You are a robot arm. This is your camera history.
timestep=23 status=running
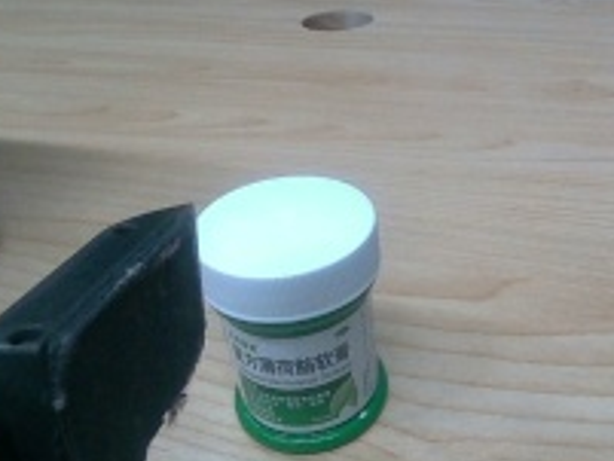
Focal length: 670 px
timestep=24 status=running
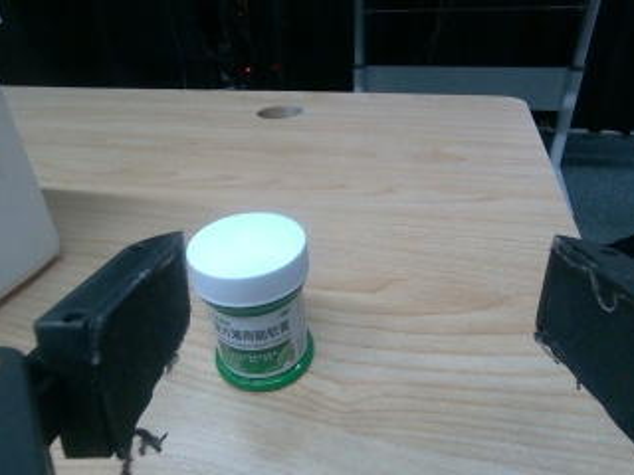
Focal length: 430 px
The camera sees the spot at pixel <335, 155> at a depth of 0.35 meters.
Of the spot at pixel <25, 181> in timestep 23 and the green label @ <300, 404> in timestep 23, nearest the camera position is the green label @ <300, 404> in timestep 23.
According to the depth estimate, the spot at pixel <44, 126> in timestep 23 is 0.35 meters from the camera.
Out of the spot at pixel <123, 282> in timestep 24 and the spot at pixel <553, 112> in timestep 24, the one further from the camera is the spot at pixel <553, 112> in timestep 24.
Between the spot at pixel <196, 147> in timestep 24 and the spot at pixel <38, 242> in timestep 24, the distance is 0.19 meters.
